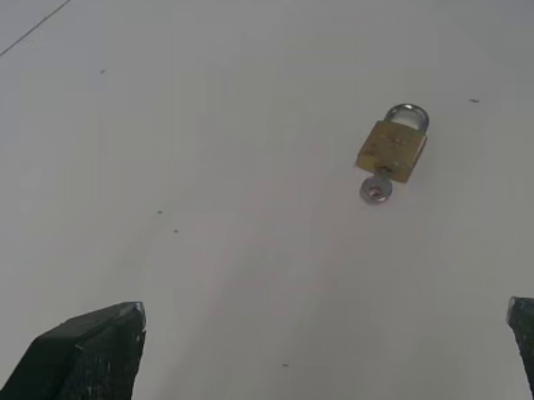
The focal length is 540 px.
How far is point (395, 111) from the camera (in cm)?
25.1
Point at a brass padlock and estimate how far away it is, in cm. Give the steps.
Pixel: (394, 146)
Edges: (367, 140), (414, 164)
Span in pixels = sqrt((414 - 367)^2 + (164 - 140)^2) = 53 px
Physical span: about 2.3 cm
Distance = focal length * physical span / span in pixels = 540 * 2.3 / 53 = 23.4 cm
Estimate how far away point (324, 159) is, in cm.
24.1
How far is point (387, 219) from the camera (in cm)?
22.2
